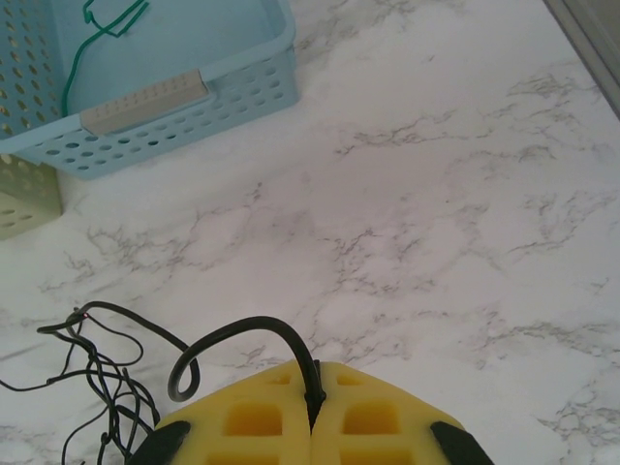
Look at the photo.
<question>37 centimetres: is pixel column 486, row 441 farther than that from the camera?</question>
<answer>No</answer>
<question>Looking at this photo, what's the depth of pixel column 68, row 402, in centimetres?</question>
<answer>27.7 centimetres</answer>
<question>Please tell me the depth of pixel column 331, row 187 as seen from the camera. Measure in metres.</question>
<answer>0.292 metres</answer>
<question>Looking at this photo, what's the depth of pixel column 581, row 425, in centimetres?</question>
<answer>23.6 centimetres</answer>
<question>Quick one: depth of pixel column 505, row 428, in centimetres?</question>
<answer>24.1 centimetres</answer>
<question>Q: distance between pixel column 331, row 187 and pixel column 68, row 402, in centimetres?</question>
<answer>25.1 centimetres</answer>
